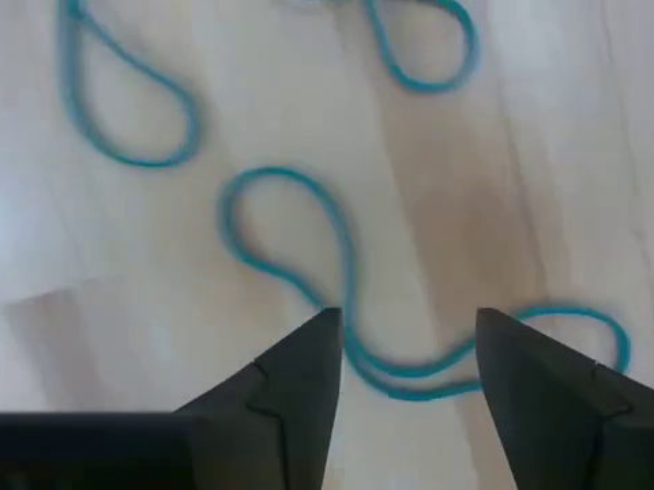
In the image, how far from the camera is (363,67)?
0.123 meters

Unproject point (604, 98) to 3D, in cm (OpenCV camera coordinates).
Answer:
(7.7, -4.1, 11.5)

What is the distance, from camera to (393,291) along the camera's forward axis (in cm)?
13.4

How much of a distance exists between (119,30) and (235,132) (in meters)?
0.043

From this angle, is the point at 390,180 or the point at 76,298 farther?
the point at 76,298

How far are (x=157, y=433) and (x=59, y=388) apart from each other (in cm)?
14.5

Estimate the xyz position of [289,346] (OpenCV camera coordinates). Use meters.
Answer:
(-0.007, 0.019, 0.082)

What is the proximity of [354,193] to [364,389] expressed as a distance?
63mm

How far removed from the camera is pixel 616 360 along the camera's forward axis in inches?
5.03

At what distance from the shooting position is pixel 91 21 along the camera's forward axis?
0.131 m

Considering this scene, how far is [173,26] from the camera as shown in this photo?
0.128 metres

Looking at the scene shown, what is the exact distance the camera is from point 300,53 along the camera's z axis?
0.409 feet

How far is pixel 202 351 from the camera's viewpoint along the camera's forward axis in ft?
0.479

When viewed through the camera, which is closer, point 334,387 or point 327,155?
point 334,387

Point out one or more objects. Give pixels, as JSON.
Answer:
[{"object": "teal band", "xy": [350, 287]}]

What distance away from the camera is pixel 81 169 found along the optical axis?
0.458ft

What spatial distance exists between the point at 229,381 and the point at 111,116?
3.96 inches

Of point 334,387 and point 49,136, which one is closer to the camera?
point 334,387
